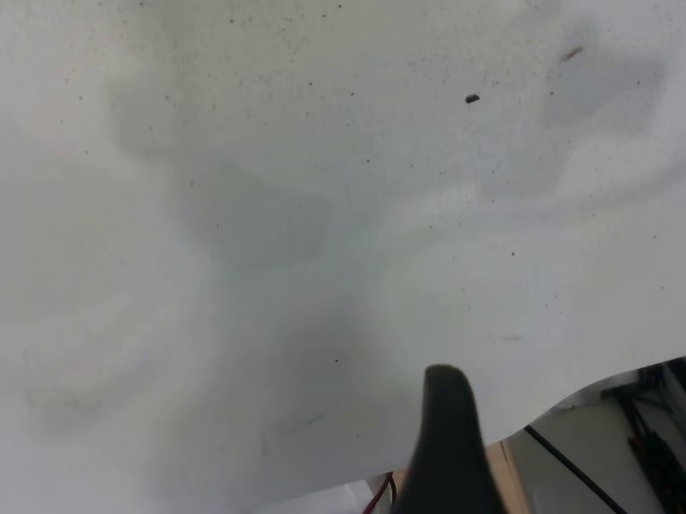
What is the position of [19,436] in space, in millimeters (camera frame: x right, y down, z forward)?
(-128, 67, 257)

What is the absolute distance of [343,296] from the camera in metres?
0.231

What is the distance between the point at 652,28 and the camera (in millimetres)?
184

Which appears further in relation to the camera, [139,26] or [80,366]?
[80,366]

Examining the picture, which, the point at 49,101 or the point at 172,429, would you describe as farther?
the point at 172,429

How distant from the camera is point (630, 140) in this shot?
0.205 metres

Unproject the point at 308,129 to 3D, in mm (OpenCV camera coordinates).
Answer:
(-12, -40, 193)

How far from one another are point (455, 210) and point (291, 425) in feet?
0.380

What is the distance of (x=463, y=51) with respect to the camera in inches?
7.22

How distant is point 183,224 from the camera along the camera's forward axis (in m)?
0.208

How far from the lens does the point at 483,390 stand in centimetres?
26.6

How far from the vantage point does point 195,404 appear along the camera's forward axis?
25.6 centimetres

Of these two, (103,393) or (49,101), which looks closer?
(49,101)

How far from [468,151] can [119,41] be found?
10.4 cm

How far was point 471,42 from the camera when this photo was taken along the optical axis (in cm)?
18.2

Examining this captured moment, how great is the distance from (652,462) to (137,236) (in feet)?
3.918

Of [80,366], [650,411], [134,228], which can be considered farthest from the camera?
[650,411]

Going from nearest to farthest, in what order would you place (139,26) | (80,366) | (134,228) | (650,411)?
1. (139,26)
2. (134,228)
3. (80,366)
4. (650,411)

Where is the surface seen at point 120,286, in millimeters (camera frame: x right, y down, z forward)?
(-76, 7, 220)

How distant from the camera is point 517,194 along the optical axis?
212 millimetres

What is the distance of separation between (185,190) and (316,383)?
0.314 ft

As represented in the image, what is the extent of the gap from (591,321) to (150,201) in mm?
164

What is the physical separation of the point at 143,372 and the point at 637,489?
116.6cm
